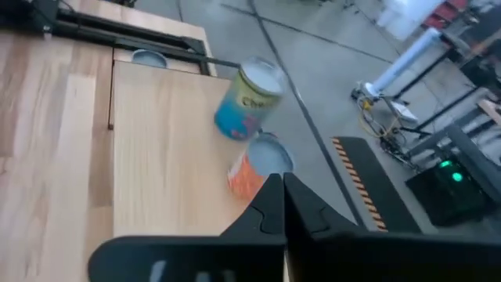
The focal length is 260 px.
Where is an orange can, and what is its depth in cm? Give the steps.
Pixel: (264, 160)
Endpoints: (229, 184), (284, 147)
Span in the image = sqrt((284 - 229)**2 + (184 - 147)**2) = 66 px
Real span ~ 8.0 cm
Distance from the camera = focal length * real span / span in the image = 260 * 8.0 / 66 = 31.5 cm
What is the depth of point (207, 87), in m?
0.402
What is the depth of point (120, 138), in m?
0.286
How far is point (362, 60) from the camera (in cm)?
370.9
